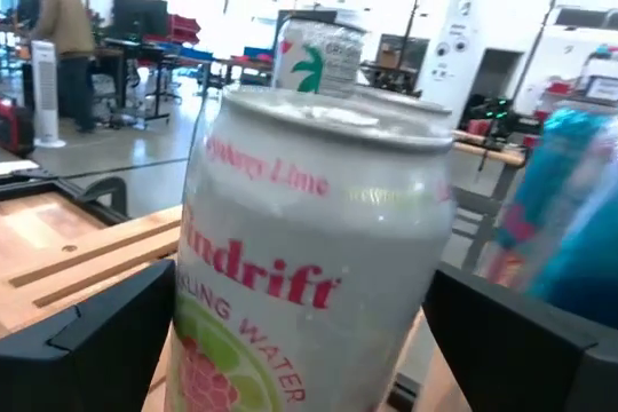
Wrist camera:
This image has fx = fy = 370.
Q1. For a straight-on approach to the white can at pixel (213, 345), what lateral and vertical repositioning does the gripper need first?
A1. Slide 2.2 cm left and 0.3 cm down.

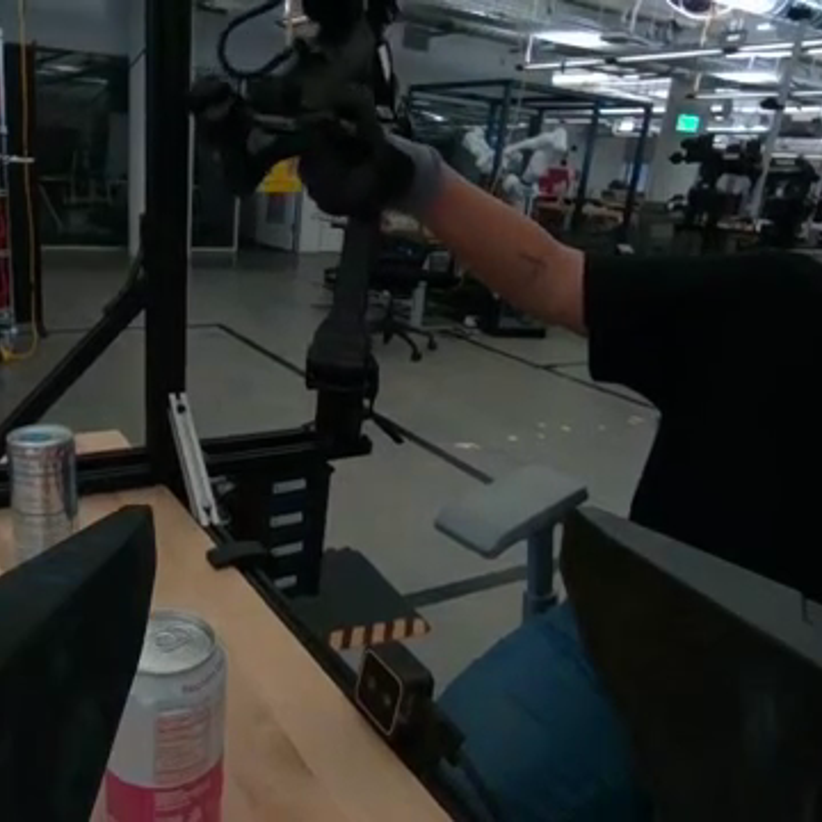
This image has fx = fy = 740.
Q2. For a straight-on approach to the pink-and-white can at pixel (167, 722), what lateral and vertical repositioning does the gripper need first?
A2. Slide 7.8 cm left and 20.5 cm down.

